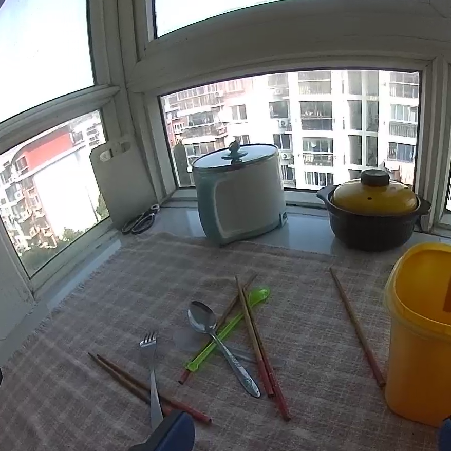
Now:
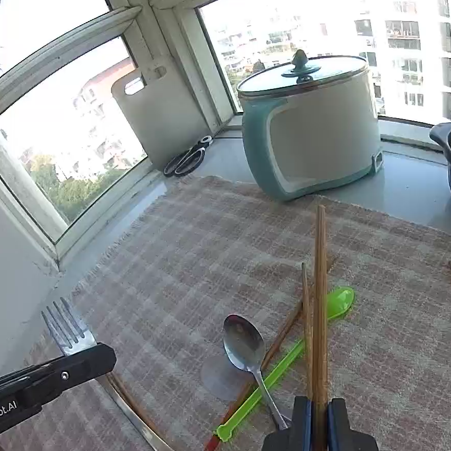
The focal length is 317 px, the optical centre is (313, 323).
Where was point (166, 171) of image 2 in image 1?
[124, 229]
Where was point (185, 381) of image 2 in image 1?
[160, 349]
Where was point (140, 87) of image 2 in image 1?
[109, 157]
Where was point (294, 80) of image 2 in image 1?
[230, 161]
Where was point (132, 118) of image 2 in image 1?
[102, 182]
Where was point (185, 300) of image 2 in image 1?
[155, 305]
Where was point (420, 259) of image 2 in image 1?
[311, 269]
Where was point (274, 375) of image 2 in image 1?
[223, 333]
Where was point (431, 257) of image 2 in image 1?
[318, 267]
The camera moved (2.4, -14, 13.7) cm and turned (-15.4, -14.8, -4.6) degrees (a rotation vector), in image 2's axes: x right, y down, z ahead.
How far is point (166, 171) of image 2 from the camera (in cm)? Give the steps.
In image 1: (124, 229)
Lens distortion: too large to triangulate
Estimated depth ≈ 53.5 cm
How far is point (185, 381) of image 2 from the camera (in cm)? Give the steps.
In image 1: (160, 349)
Lens distortion: too large to triangulate
Estimated depth ≈ 27.4 cm
